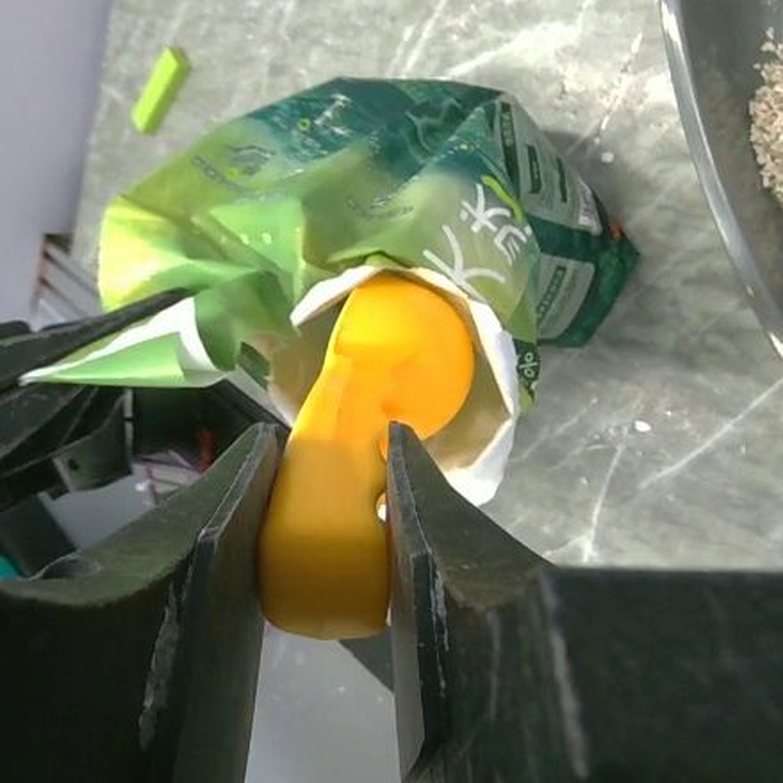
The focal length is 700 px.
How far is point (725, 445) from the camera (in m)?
0.341
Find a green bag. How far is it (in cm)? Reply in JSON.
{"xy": [361, 168], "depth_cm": 29.5}
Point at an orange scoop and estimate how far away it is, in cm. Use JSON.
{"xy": [370, 373], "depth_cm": 16.9}
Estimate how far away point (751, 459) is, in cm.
33.4
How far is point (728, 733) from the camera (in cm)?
2.9
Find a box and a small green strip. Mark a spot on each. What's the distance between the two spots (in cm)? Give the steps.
Box: at (708, 141), depth ~ 28.0 cm
Small green strip: at (156, 88), depth ~ 60.2 cm
Gap in the image plane ~ 34.5 cm
Depth gap = 60.2 - 28.0 = 32.2 cm
Distance = sqrt(gap in the image plane**2 + depth gap**2) = sqrt(34.5**2 + 32.2**2) = 47.2 cm
